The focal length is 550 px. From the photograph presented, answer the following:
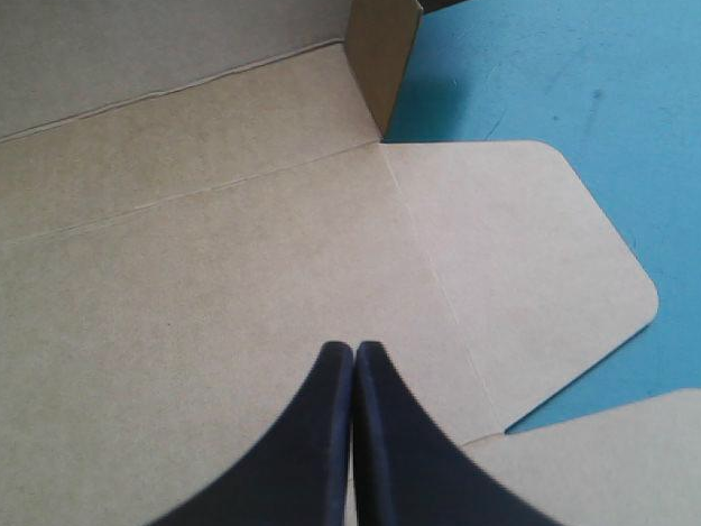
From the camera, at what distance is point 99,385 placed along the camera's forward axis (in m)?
0.271

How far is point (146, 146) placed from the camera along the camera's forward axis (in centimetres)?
36.7

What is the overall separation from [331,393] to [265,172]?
10.51 inches

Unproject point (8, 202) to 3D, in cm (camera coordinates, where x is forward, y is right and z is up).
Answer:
(34.5, -21.3, 3.8)

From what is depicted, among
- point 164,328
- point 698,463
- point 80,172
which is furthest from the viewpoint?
point 80,172

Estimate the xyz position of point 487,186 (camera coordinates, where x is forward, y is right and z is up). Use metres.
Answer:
(0.327, 0.081, 0.045)

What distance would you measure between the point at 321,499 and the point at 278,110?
344mm

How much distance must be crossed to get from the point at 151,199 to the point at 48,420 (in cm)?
13.7

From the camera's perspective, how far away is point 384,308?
284mm

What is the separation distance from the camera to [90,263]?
31.3 cm

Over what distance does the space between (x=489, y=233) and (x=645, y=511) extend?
0.146m

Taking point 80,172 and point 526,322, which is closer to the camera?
point 526,322

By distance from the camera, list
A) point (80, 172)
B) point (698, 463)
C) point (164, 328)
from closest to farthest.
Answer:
point (698, 463)
point (164, 328)
point (80, 172)

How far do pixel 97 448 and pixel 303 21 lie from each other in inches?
13.48

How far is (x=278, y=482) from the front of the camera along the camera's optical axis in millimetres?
70

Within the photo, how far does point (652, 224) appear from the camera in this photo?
303mm

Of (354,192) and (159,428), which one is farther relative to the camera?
(354,192)

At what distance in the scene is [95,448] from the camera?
0.831 feet

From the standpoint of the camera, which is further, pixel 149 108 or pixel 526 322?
pixel 149 108

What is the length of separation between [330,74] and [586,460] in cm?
29.5

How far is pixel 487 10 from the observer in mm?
434

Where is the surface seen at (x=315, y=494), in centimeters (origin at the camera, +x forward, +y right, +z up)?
(6.7, -0.4, -2.7)

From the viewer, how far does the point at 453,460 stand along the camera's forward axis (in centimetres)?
7.7
